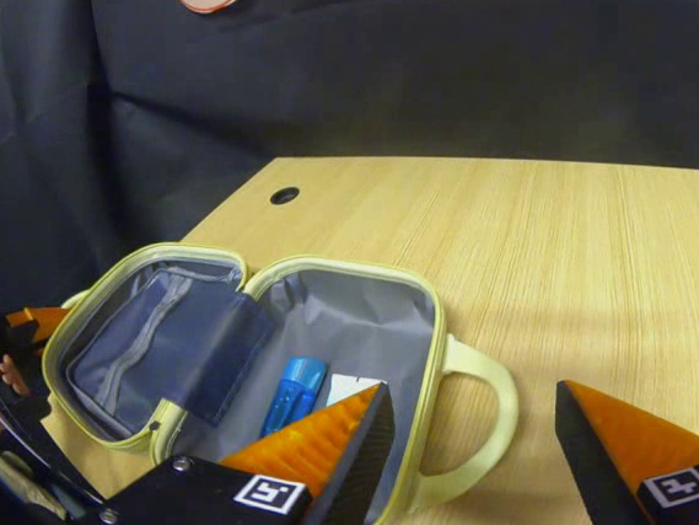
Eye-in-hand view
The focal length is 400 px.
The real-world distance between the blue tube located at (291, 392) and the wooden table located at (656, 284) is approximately 37.1 centimetres.
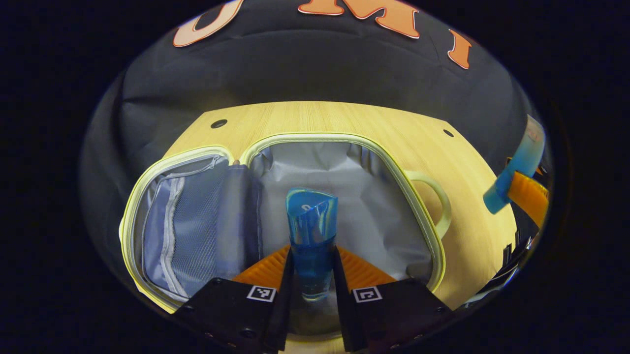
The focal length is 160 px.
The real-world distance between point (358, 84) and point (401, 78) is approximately 17.9 centimetres.
